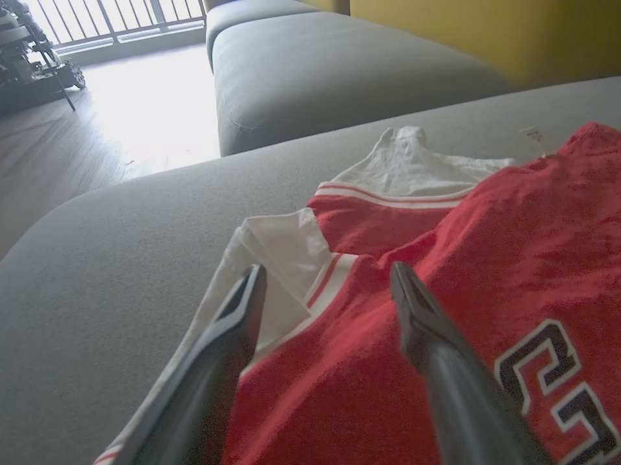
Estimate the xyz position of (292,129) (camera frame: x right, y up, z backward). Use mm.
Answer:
(-31, 177, -540)

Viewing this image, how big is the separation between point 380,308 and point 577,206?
15.0 cm

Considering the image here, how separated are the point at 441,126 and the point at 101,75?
120.82 inches

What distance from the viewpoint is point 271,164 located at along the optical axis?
1.099ft

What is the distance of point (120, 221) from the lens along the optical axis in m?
0.303

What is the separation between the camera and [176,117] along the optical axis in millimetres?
1585

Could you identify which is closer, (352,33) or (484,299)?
(484,299)

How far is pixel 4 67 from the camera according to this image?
6.650 ft

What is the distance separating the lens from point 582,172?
0.713ft

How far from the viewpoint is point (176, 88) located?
198.2 centimetres

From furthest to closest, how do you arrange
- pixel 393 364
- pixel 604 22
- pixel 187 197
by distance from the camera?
pixel 604 22 > pixel 187 197 > pixel 393 364

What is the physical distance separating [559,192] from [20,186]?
5.579 feet

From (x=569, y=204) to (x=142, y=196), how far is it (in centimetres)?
36.9

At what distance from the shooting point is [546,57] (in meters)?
0.549

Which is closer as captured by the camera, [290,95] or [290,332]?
[290,332]

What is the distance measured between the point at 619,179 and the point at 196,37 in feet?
11.589

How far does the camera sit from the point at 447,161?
0.270 metres

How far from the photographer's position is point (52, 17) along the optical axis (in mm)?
2787

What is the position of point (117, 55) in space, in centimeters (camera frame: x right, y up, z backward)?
(-183.9, 168.6, -297.5)

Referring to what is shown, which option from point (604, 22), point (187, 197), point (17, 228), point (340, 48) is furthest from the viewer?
point (17, 228)

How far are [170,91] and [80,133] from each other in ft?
1.945

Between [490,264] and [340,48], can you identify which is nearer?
[490,264]

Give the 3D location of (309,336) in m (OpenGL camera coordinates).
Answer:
(0.000, -0.052, -0.159)
